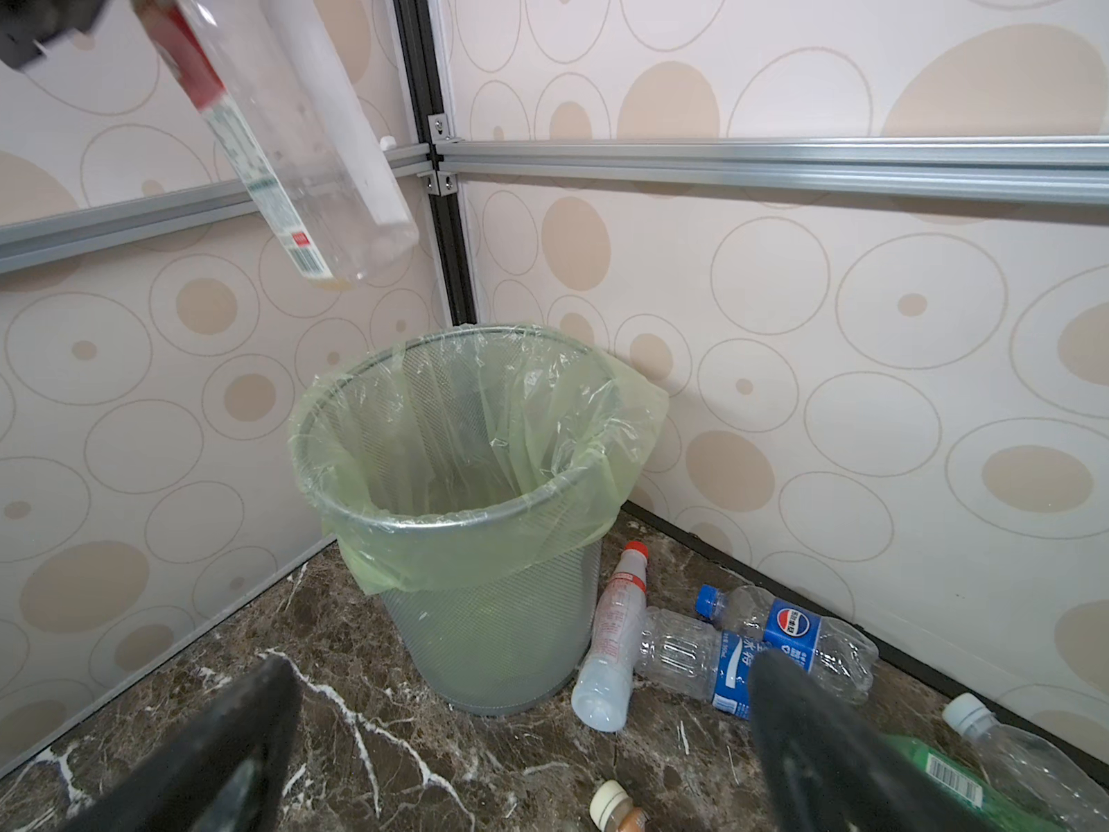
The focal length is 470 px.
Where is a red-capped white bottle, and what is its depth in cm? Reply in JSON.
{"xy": [604, 686], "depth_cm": 41.4}
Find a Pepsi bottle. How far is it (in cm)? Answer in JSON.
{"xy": [825, 645], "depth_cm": 43.1}
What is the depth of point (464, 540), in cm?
29.1
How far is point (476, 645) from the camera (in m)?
0.388
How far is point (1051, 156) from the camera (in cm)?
26.2
